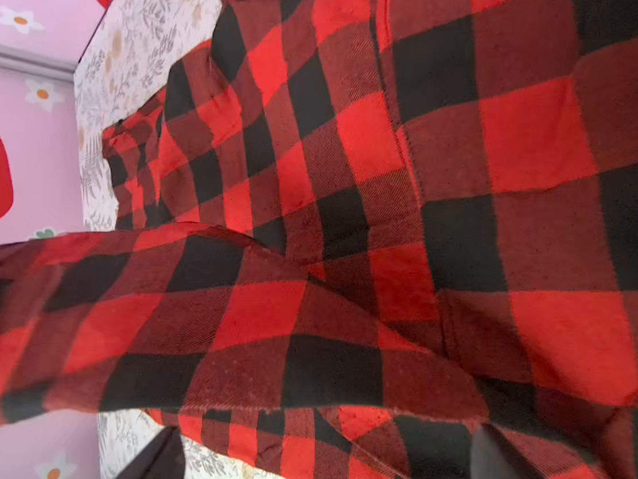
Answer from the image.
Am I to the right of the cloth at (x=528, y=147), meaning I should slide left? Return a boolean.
false
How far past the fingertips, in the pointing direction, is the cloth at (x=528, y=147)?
9.4cm
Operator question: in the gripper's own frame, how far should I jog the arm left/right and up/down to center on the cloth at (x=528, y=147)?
right by 8.4cm, up by 4.4cm
